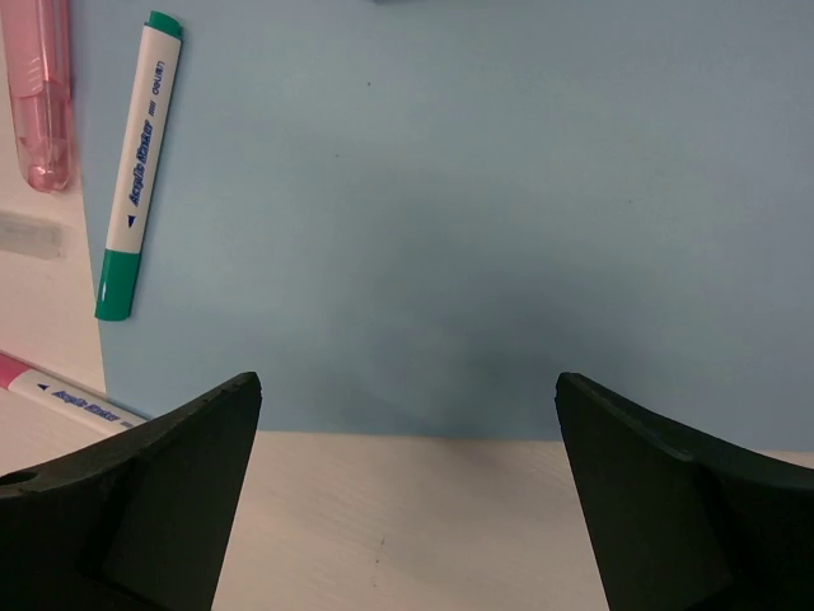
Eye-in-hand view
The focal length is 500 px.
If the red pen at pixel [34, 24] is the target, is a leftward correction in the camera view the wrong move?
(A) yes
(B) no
(B) no
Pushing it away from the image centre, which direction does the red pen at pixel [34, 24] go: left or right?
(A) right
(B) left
(B) left
